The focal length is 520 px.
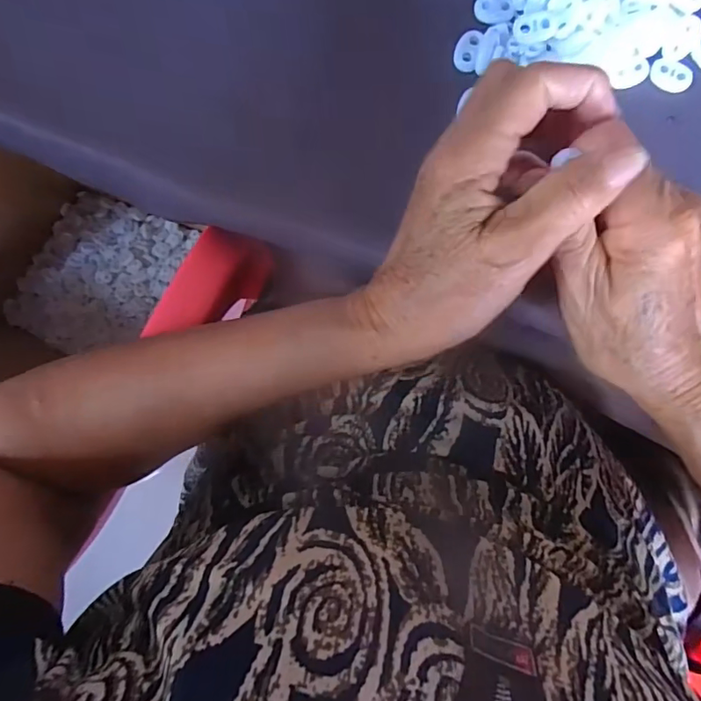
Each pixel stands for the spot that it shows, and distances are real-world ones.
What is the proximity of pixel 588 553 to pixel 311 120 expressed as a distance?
332mm

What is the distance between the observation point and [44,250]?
79.8cm

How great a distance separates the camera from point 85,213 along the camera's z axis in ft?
2.63

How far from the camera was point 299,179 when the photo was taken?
39.1 cm

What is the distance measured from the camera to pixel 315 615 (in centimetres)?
17.5

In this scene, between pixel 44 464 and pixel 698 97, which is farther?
pixel 698 97

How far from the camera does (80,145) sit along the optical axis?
1.023 feet

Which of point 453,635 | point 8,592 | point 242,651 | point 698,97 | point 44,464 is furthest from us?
point 698,97

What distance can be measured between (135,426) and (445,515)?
146 millimetres

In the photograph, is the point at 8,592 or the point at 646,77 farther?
the point at 646,77

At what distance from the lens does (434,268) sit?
7.80 inches

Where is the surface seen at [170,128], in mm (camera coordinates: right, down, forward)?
(-110, -138, 326)

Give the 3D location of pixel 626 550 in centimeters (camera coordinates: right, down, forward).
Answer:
(14.9, 10.7, 27.4)

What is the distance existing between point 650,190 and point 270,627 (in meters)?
0.21

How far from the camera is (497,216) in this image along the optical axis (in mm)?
193

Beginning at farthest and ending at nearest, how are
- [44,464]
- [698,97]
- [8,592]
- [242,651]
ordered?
[698,97], [44,464], [8,592], [242,651]

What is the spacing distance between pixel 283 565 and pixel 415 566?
0.168 ft

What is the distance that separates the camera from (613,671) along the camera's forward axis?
0.635ft

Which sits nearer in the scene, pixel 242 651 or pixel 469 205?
pixel 242 651

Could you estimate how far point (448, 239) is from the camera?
0.20m

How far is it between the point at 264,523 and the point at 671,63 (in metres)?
0.32

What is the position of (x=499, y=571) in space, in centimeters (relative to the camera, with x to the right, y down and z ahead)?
(6.2, 9.0, 21.2)
